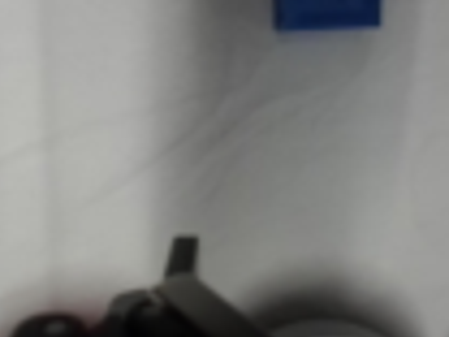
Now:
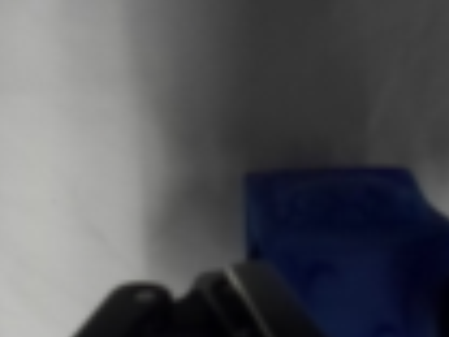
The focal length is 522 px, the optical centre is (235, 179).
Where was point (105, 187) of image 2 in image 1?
out of view
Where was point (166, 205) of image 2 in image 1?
out of view
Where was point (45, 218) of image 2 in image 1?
out of view
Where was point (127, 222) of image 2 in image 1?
out of view
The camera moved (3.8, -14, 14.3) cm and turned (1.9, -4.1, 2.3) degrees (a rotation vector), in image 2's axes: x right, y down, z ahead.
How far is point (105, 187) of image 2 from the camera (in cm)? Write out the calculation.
Same point in image 1: out of view, so can't triangulate
Depth by eye ~ 19.0 cm
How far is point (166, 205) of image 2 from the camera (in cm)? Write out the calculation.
Same point in image 1: out of view, so can't triangulate
Depth by eye ~ 19.1 cm
